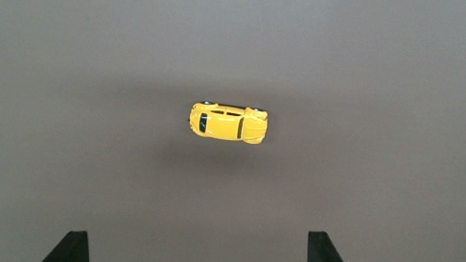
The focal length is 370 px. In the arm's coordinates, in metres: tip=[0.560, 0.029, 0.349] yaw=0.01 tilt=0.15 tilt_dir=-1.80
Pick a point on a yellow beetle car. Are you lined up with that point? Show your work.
Yellow beetle car: pixel (214, 120)
Where the gripper would land: (224, 82)
Offset right in the image ≈ -0.012 m
Offset up in the image ≈ -0.043 m
Image right, in the arm's axes = (cos(yaw), sin(yaw)) = (cos(0.01), sin(0.01)) = (1.000, 0.010)
Image up, in the arm's axes = (-sin(yaw), cos(yaw)) = (-0.010, 1.000)
Move = offset right × image right + offset up × image up = -0.012 × (1.000, 0.010) + (-0.043) × (-0.010, 1.000) = (-0.012, -0.043) m
Goal = tip + move = (0.560, 0.029) + (-0.012, -0.043) = (0.548, -0.014) m
Length of the move = √((-0.012)² + (-0.043)²) = 0.045 m
Lined up (within 0.02 m)? 0.045 ≥ 0.02, so no
